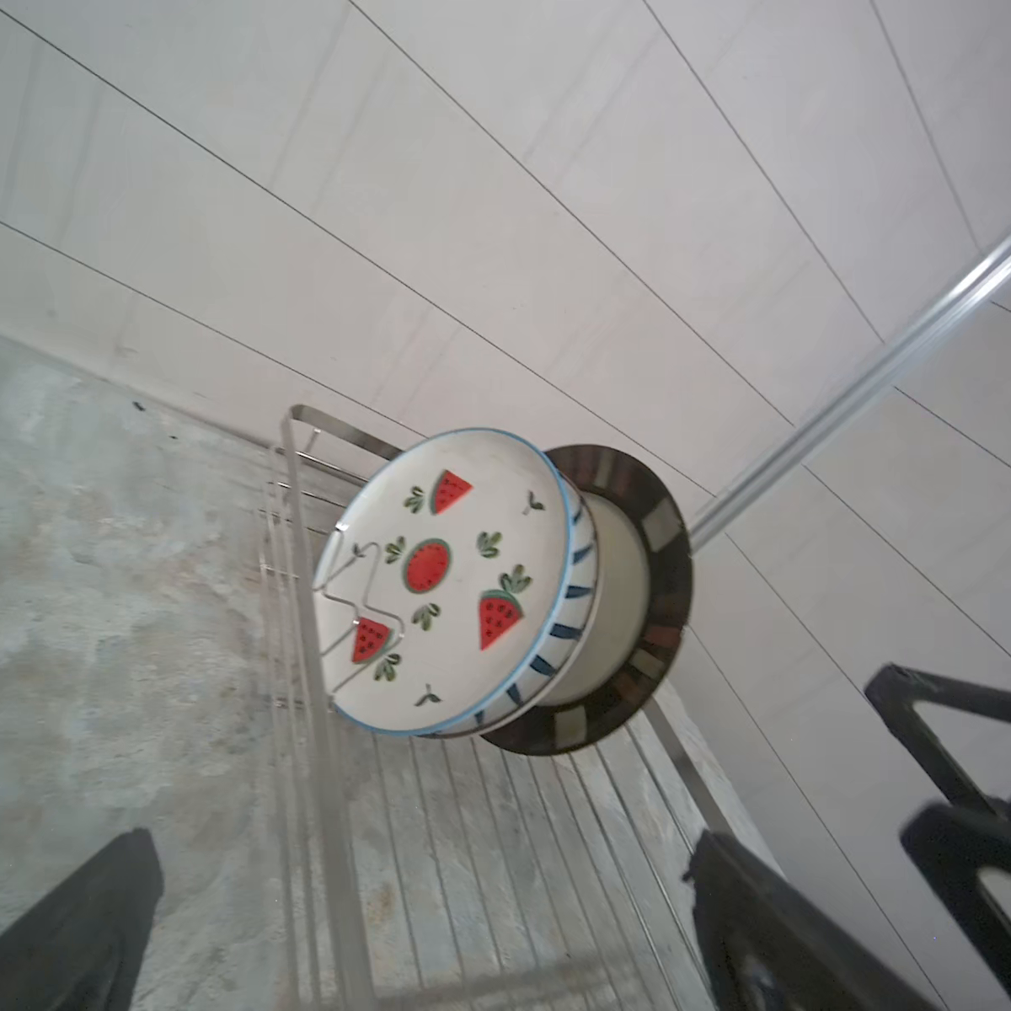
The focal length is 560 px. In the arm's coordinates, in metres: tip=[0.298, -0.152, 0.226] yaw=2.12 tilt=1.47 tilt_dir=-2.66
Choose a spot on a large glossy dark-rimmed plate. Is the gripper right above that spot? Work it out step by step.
Large glossy dark-rimmed plate: pixel (558, 728)
Spot straight below the gripper: below the picture
Offset right in the picture ≈ 0.204 m
Offset up in the picture ≈ 0.202 m
Picture right, in the arm's axes = (cos(yaw), sin(yaw)) = (cos(2.12), sin(2.12)) = (-0.522, 0.853)
Picture up, in the arm's axes = (-sin(yaw), cos(yaw)) = (-0.853, -0.522)
Move = offset right × picture right + offset up × picture up = 0.204 × (-0.522, 0.853) + 0.202 × (-0.853, -0.522) = (-0.279, 0.069) m
New position = tip + move = (0.298, -0.152) + (-0.279, 0.069) = (0.019, -0.083) m
Length of the move = √((-0.279)² + 0.069²) = 0.287 m
Lined up (within 0.02 m)? 0.287 ≥ 0.02, so no
